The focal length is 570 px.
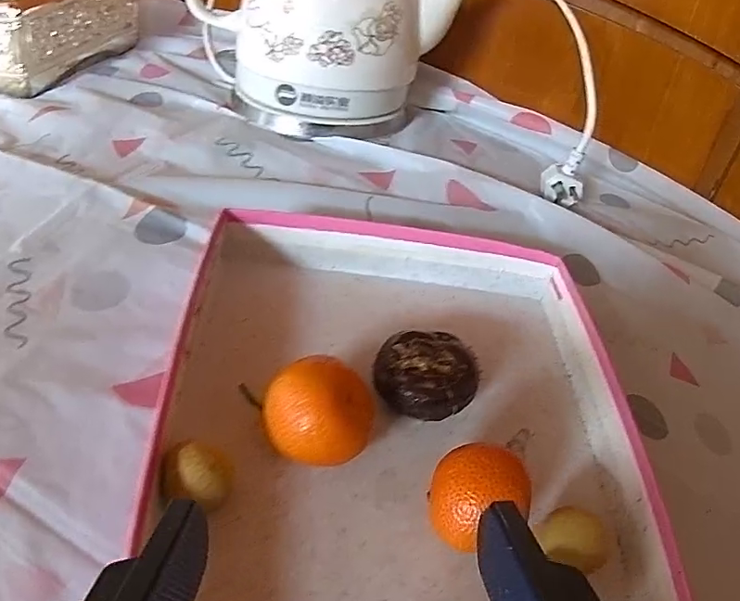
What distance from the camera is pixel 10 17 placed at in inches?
14.90

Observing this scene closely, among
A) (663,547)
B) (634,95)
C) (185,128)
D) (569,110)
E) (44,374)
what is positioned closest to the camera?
(663,547)

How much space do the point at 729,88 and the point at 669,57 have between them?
0.06 metres

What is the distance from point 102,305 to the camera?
0.26m

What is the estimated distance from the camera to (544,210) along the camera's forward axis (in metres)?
0.37

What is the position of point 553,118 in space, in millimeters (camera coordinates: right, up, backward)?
(174, 175, -505)

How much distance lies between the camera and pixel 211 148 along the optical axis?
38.2 cm

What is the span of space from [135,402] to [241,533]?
0.07m

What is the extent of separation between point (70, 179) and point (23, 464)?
21.1 cm

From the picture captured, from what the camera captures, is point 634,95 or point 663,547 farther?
point 634,95

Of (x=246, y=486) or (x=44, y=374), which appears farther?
(x=44, y=374)

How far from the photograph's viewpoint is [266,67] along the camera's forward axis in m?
0.40

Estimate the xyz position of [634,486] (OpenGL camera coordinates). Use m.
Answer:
(0.110, -0.073, -0.207)

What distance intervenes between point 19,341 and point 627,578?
285 millimetres

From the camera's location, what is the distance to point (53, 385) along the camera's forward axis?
21.3 cm

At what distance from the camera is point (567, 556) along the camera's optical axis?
7.16 inches

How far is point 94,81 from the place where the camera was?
45.9 centimetres

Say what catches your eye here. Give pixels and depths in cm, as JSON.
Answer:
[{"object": "dark round fruit", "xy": [427, 374], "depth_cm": 22.7}]
